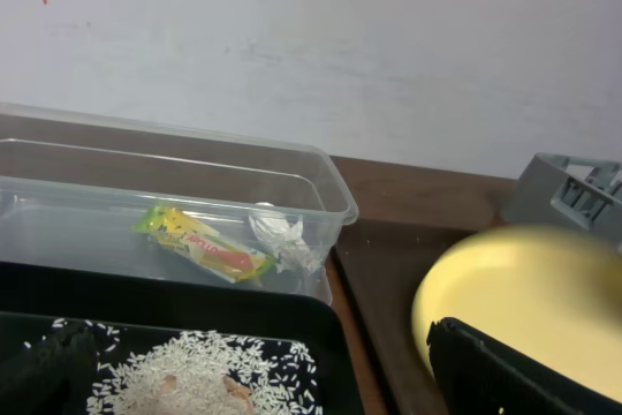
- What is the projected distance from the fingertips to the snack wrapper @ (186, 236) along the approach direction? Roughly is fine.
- 16 cm.
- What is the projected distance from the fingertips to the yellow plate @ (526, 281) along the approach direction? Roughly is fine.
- 21 cm.
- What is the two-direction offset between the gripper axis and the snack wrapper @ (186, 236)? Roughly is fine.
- Left: 5 cm, down: 7 cm.
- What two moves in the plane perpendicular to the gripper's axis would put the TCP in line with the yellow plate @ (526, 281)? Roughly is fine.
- Right: 25 cm, down: 14 cm.
